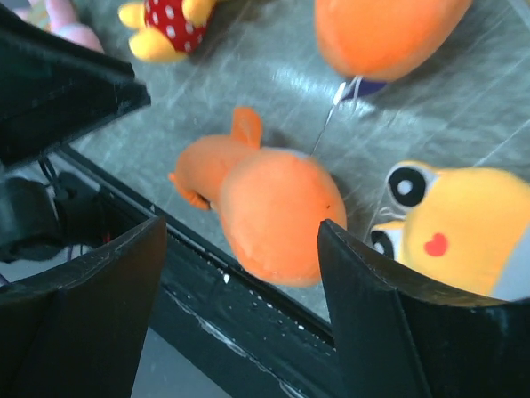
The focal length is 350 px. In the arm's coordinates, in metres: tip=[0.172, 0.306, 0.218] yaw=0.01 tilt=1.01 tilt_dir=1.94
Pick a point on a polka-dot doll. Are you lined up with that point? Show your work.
Polka-dot doll: pixel (171, 20)
Spot straight below the gripper: (355, 210)
Gap right in the picture ≈ -0.169 m
Gap up in the picture ≈ 0.195 m
Picture right, in the arm's axes = (cos(yaw), sin(yaw)) = (cos(0.01), sin(0.01)) = (1.000, 0.010)
Picture up, in the arm's axes = (-sin(yaw), cos(yaw)) = (-0.010, 1.000)
Move = gap right × picture right + gap up × picture up = -0.169 × (1.000, 0.010) + 0.195 × (-0.010, 1.000) = (-0.171, 0.193) m
Target = tip + move = (0.172, 0.306) + (-0.171, 0.193) = (0.001, 0.499) m
Distance to move = √((-0.171)² + 0.193²) = 0.258 m
Lined up (within 0.02 m)? 0.258 ≥ 0.02, so no
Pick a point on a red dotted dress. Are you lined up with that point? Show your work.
Red dotted dress: pixel (163, 4)
Spot straight below the gripper: (355, 210)
Gap right in the picture ≈ -0.176 m
Gap up in the picture ≈ 0.210 m
Picture right, in the arm's axes = (cos(yaw), sin(yaw)) = (cos(0.01), sin(0.01)) = (1.000, 0.010)
Picture up, in the arm's axes = (-sin(yaw), cos(yaw)) = (-0.010, 1.000)
Move = gap right × picture right + gap up × picture up = -0.176 × (1.000, 0.010) + 0.210 × (-0.010, 1.000) = (-0.178, 0.208) m
Target = tip + move = (0.172, 0.306) + (-0.178, 0.208) = (-0.006, 0.514) m
Distance to move = √((-0.178)² + 0.208²) = 0.274 m
Lined up (within 0.02 m)? 0.274 ≥ 0.02, so no
